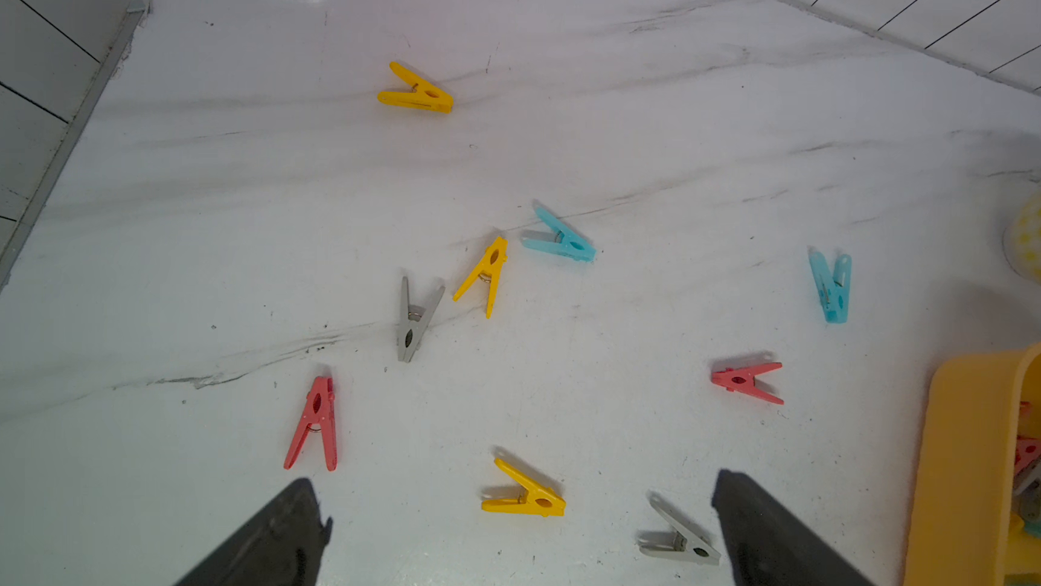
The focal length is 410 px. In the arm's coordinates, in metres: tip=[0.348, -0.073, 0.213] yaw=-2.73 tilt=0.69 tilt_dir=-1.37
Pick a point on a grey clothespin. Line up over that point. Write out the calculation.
Grey clothespin: pixel (413, 316)
Where the gripper would land: (459, 395)
Error right in the image ~ -0.034 m
Error up in the image ~ 0.053 m
Image right, in the arm's axes = (cos(yaw), sin(yaw)) = (cos(-2.73), sin(-2.73)) = (-0.916, -0.400)
Image up, in the arm's axes = (-sin(yaw), cos(yaw)) = (0.400, -0.916)
Move = error right * image right + error up * image up = -0.034 * (-0.916, -0.400) + 0.053 * (0.400, -0.916) = (0.052, -0.035) m
New position = tip + move = (0.348, -0.073) + (0.052, -0.035) = (0.400, -0.108) m
Distance to move = sqrt(0.052**2 + (-0.035)**2) = 0.063 m
Already lined up (within 0.02 m)? 0.063 >= 0.02, so no
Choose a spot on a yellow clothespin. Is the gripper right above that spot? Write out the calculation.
Yellow clothespin: pixel (494, 258)
Where the gripper would land: (459, 395)
Error right in the image ~ 0.025 m
Error up in the image ~ 0.093 m
Image right, in the arm's axes = (cos(yaw), sin(yaw)) = (cos(-2.73), sin(-2.73)) = (-0.916, -0.400)
Image up, in the arm's axes = (-sin(yaw), cos(yaw)) = (0.400, -0.916)
Move = error right * image right + error up * image up = 0.025 * (-0.916, -0.400) + 0.093 * (0.400, -0.916) = (0.014, -0.095) m
New position = tip + move = (0.348, -0.073) + (0.014, -0.095) = (0.362, -0.168) m
Distance to move = sqrt(0.014**2 + (-0.095)**2) = 0.096 m
Lined up (within 0.02 m)? 0.096 >= 0.02, so no
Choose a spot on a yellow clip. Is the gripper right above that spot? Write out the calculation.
Yellow clip: pixel (426, 97)
Where the gripper would land: (459, 395)
Error right in the image ~ -0.029 m
Error up in the image ~ 0.210 m
Image right, in the arm's axes = (cos(yaw), sin(yaw)) = (cos(-2.73), sin(-2.73)) = (-0.916, -0.400)
Image up, in the arm's axes = (-sin(yaw), cos(yaw)) = (0.400, -0.916)
Move = error right * image right + error up * image up = -0.029 * (-0.916, -0.400) + 0.210 * (0.400, -0.916) = (0.111, -0.181) m
New position = tip + move = (0.348, -0.073) + (0.111, -0.181) = (0.459, -0.254) m
Distance to move = sqrt(0.111**2 + (-0.181)**2) = 0.212 m
Lined up (within 0.02 m)? 0.212 >= 0.02, so no
